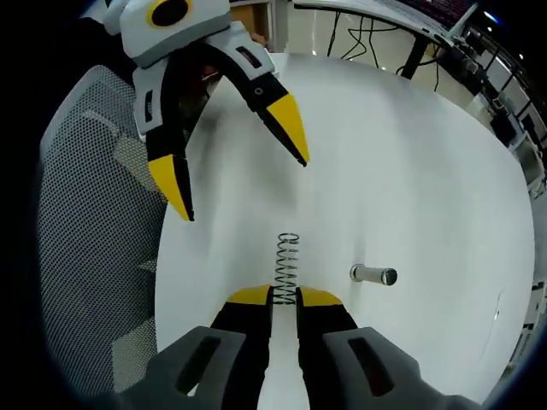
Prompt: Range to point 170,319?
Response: approx. 5.5 inches

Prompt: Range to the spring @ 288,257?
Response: approx. 6.2 inches

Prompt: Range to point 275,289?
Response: approx. 4.8 inches

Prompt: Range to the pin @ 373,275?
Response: approx. 4.3 inches

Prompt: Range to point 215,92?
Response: approx. 8.9 inches

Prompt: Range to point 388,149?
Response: approx. 7.4 inches

